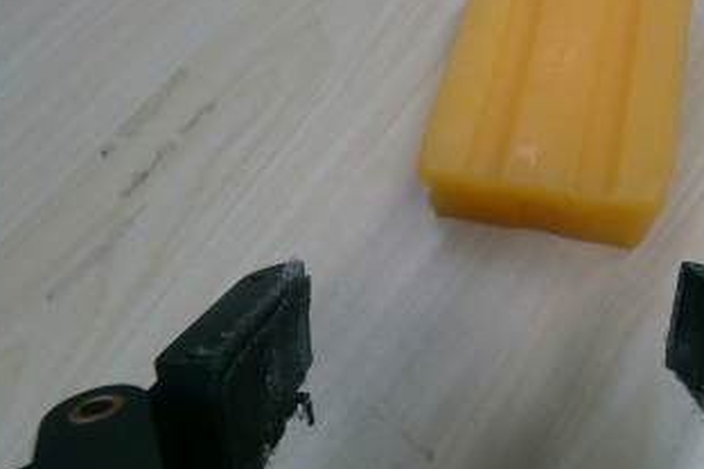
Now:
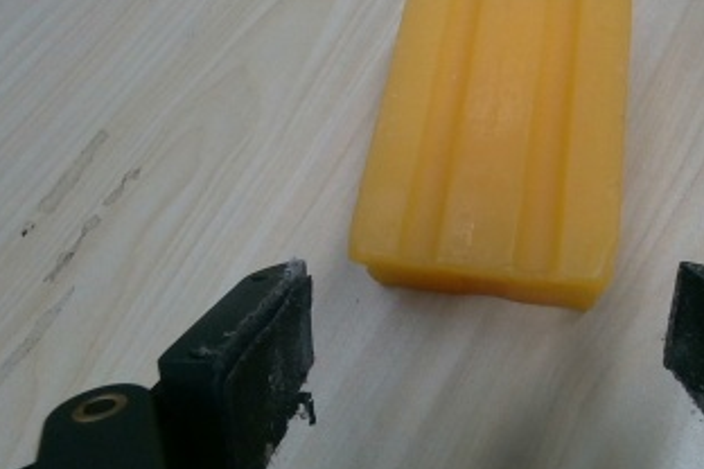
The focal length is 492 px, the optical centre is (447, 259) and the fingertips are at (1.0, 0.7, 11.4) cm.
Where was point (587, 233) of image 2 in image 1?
[645, 161]
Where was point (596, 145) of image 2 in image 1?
[657, 85]
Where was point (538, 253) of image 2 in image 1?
[597, 177]
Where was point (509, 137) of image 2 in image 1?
[574, 76]
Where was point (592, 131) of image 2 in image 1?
[653, 74]
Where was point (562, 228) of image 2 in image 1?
[622, 156]
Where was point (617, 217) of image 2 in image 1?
[673, 152]
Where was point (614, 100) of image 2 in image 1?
[676, 48]
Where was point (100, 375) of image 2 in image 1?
[165, 282]
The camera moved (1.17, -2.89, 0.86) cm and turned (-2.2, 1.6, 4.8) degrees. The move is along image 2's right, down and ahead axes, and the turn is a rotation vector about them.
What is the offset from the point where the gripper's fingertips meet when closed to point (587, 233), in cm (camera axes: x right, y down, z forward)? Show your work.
Same point in image 1: (645, 161)
Lens distortion: small
Corrected for the turn = (645, 161) rotated by (2.2, -1.6, -4.8) degrees = (621, 127)
Disparity in y = 127 - 233 = -106 px
Pixels from centre = 127 - 259 = -132 px
Depth = (focal length * move down - pixels from centre * move ahead) / disparity = (492 * (-2.89) - (-132) * 0.86) / (-106) = (-1421.88 - (-113.52)) / (-106) = -1308.36 / (-106) = 12.3 cm
Right of the camera = (x - centre x) * depth / focal length = (587 - 447) * 12.3 / 492 = 3.5 cm
Down from the camera = (y - centre y) * depth / focal length = (233 - 259) * 12.3 / 492 = -0.7 cm
Offset = (right, down, depth) - fingertips = (3.5, -0.7, 12.3) - (1.0, 0.7, 11.4) = (2.5, -1.4, 0.9) cm
Between the fingers? maybe
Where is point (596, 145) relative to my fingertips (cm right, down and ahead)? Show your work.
Same point in image 1: (657, 85)
Lens distortion: small
Corrected for the turn = (657, 85) rotated by (2.2, -1.6, -4.8) degrees = (628, 49)
Disparity in y = 49 - 145 = -96 px
Pixels from centre = 49 - 259 = -210 px
Depth = (focal length * move down - pixels from centre * move ahead) / disparity = (492 * (-2.89) - (-210) * 0.86) / (-96) = (-1421.88 - (-180.6)) / (-96) = -1241.28 / (-96) = 12.9 cm
Right of the camera = (x - centre x) * depth / focal length = (596 - 447) * 12.9 / 492 = 3.9 cm
Down from the camera = (y - centre y) * depth / focal length = (145 - 259) * 12.9 / 492 = -3.0 cm
Offset = (right, down, depth) - fingertips = (3.9, -3.0, 12.9) - (1.0, 0.7, 11.4) = (2.9, -3.7, 1.5) cm
Between the fingers? no
